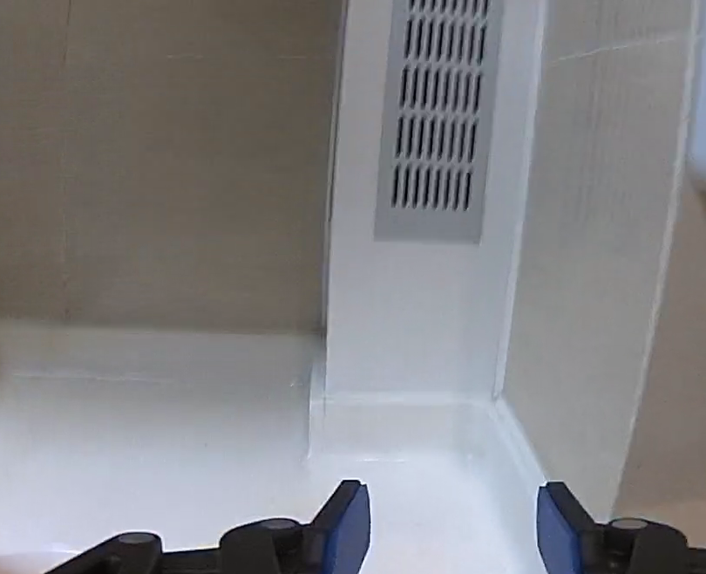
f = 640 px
| 3D distance between the surface at x=15, y=23 and the surface at x=41, y=56 | 5.0 cm |
| measured depth of the surface at x=290, y=7 | 56.2 cm |
| the surface at x=229, y=364 camera range | 63.8 cm |
| distance camera to the surface at x=68, y=473 | 46.8 cm |
| camera-to-surface at x=83, y=461 distance | 48.4 cm |
| the surface at x=41, y=56 depth estimate | 56.0 cm |
